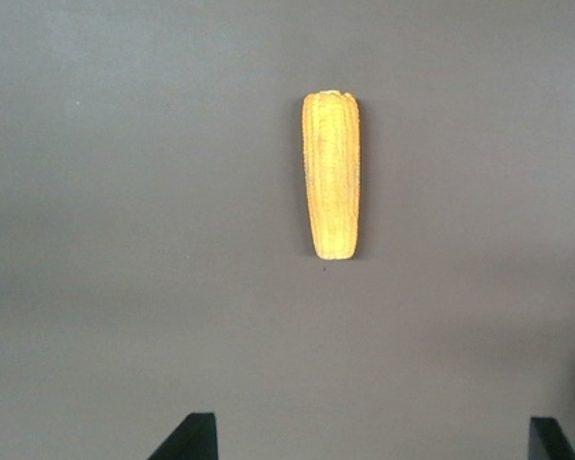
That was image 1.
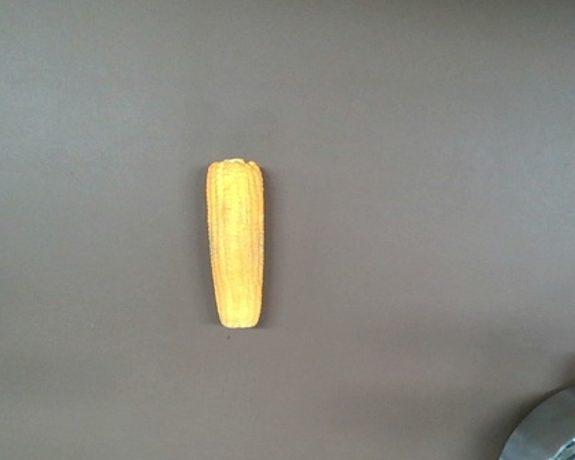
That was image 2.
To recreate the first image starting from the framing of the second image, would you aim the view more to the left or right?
left

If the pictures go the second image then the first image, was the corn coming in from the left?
yes

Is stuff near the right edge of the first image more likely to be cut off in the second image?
no

